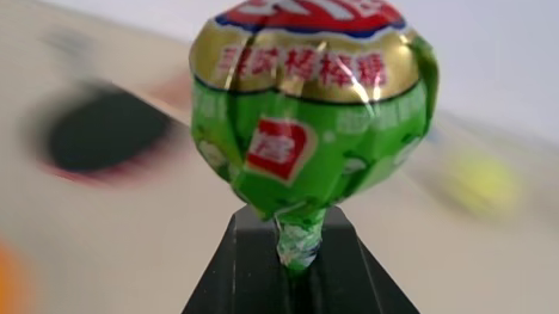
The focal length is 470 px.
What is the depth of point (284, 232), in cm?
6.8
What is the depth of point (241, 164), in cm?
6.3
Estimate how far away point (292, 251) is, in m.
0.069
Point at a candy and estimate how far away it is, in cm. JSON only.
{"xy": [317, 81], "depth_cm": 5.9}
